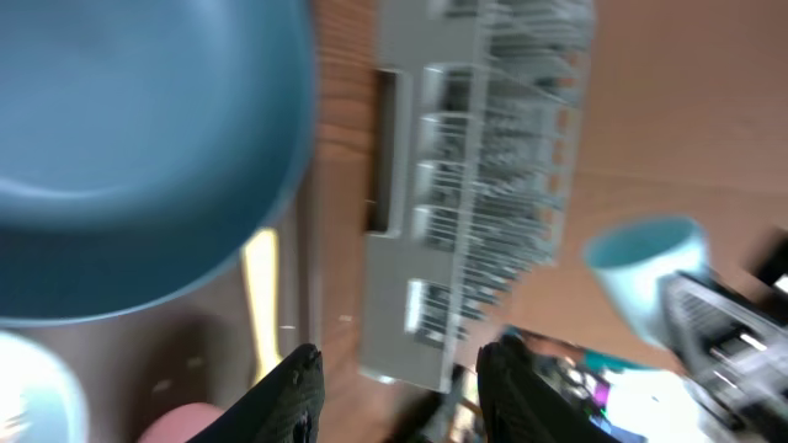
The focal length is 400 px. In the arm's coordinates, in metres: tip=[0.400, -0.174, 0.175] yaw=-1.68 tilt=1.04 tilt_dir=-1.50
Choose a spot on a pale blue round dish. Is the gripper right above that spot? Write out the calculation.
Pale blue round dish: at (160, 91)
Going straight down, the gripper lands at: (72, 237)
Error right in the image ~ 0.056 m
Error up in the image ~ 0.062 m
Image right, in the arm's axes = (cos(yaw), sin(yaw)) = (cos(-1.68), sin(-1.68)) = (-0.109, -0.994)
Image up, in the arm's axes = (-sin(yaw), cos(yaw)) = (0.994, -0.109)
Move = error right * image right + error up * image up = 0.056 * (-0.109, -0.994) + 0.062 * (0.994, -0.109) = (0.056, -0.062) m
Goal = tip + move = (0.400, -0.174) + (0.056, -0.062) = (0.456, -0.236) m
Length of the move = sqrt(0.056**2 + (-0.062)**2) = 0.084 m
Lined up (within 0.02 m)? 0.084 >= 0.02, so no
